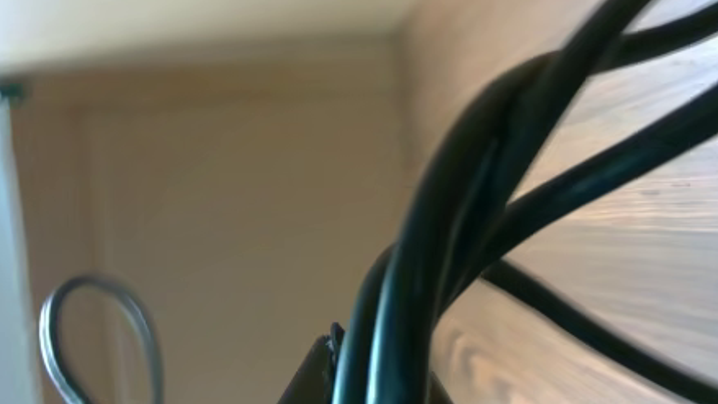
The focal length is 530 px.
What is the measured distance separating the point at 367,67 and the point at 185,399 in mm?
727

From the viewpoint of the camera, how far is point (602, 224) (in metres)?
0.49

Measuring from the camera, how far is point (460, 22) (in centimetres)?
73.1

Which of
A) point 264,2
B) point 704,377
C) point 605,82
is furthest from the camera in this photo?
point 264,2

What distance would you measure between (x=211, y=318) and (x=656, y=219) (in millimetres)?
820

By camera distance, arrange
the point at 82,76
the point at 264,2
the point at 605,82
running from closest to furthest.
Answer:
the point at 605,82 < the point at 264,2 < the point at 82,76

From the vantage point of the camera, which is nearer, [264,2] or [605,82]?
[605,82]

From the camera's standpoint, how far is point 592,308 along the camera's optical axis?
0.53 m

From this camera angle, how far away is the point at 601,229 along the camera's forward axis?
19.55 inches

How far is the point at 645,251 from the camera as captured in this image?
1.451 feet

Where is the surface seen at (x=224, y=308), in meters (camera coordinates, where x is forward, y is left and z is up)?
(1.027, 0.254, -0.200)

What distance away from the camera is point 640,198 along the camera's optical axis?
43.8cm

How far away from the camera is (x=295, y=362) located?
41.19 inches

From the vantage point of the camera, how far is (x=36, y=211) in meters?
0.98

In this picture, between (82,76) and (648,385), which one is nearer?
(648,385)

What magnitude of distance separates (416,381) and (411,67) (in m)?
0.94

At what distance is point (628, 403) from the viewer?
494 mm

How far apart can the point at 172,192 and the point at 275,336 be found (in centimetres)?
33.8

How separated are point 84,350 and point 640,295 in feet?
3.09

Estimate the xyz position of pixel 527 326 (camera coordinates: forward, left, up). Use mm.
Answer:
(671, -212, -155)

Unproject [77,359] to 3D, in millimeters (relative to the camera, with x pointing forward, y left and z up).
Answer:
(998, 515, -286)

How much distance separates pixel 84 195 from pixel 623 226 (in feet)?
3.01

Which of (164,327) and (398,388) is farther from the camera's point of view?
(164,327)
